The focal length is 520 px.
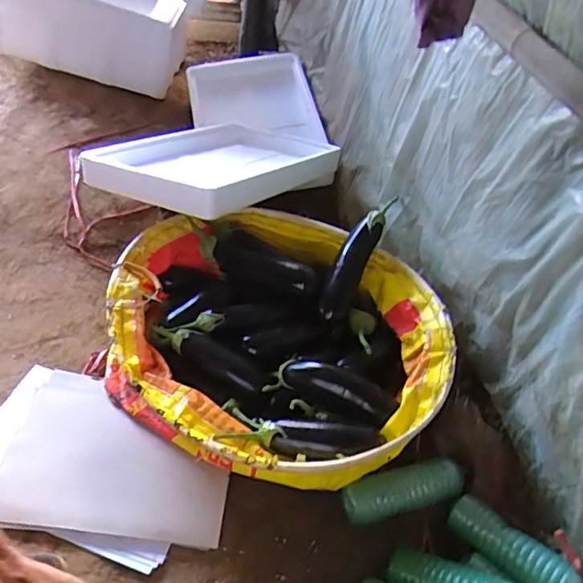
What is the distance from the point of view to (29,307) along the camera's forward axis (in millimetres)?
1102

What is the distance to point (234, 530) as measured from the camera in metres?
0.871

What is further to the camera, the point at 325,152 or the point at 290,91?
the point at 290,91

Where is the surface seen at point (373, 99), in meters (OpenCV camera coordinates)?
(0.197, -0.462, 1.260)

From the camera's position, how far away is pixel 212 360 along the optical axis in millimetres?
958

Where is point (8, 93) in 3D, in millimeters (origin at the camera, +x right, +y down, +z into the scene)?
(-817, -571, 1507)

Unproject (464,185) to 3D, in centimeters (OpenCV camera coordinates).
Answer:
(32.1, -19.8, 97.0)

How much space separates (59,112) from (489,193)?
3.946 ft

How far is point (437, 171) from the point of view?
104.8cm

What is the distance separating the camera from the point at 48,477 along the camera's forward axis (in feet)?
2.787

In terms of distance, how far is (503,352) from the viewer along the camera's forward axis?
941 millimetres

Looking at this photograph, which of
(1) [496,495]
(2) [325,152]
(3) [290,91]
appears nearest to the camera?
(1) [496,495]

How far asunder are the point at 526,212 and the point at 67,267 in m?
0.954

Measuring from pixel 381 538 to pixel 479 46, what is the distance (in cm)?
85.0

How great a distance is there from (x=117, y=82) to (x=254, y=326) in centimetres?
86.6

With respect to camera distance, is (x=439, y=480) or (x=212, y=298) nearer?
(x=439, y=480)

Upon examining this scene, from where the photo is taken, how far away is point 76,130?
1.464m

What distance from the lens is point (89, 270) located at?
120.5 cm

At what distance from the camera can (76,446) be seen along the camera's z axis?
892 millimetres

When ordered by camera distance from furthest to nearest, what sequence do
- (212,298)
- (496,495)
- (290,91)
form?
(290,91)
(212,298)
(496,495)

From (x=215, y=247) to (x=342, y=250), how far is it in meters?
0.269

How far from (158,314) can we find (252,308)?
0.198 m

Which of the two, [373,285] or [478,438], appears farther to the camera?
[373,285]
